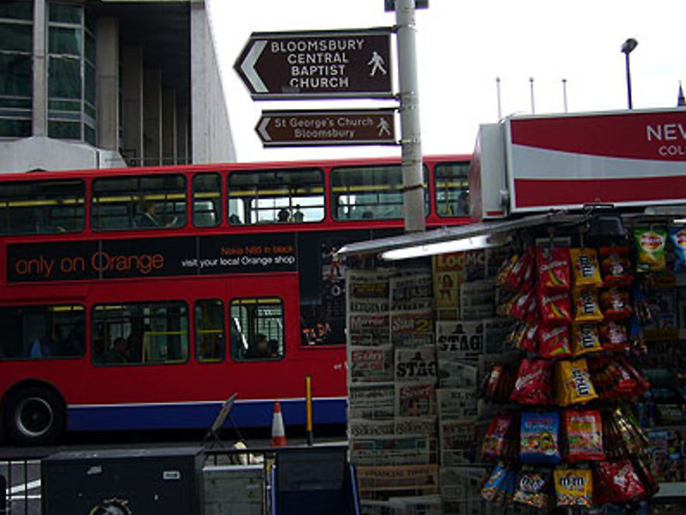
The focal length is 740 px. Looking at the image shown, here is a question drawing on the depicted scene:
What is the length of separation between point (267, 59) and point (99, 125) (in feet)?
85.0

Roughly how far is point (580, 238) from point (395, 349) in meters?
1.60

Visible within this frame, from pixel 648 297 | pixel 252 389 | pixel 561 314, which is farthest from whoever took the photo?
pixel 252 389

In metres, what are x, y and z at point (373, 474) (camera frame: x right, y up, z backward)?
(0.22, -1.57, -5.29)

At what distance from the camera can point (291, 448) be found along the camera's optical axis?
15.9 feet

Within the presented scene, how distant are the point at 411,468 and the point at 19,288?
8.84 m

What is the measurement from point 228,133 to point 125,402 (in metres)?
36.2

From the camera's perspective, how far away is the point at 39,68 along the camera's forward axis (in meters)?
26.7

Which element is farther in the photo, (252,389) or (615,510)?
(252,389)

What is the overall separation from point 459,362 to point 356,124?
1.87 metres

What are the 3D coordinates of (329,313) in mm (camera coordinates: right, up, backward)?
(-221, -879, -11539)

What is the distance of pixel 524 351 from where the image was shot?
484 cm

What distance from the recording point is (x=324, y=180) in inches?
466

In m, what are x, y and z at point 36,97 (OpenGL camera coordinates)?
(-11.01, 5.76, -26.40)

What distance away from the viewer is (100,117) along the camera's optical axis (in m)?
29.3

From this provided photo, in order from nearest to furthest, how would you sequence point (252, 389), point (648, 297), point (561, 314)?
point (561, 314) → point (648, 297) → point (252, 389)

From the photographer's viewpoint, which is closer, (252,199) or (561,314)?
(561,314)

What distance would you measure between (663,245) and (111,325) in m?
9.32

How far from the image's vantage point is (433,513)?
5183mm

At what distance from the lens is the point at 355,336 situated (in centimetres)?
549

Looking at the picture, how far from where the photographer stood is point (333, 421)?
454 inches

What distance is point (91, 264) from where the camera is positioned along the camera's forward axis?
11.8m

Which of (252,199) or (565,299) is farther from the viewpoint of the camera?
(252,199)
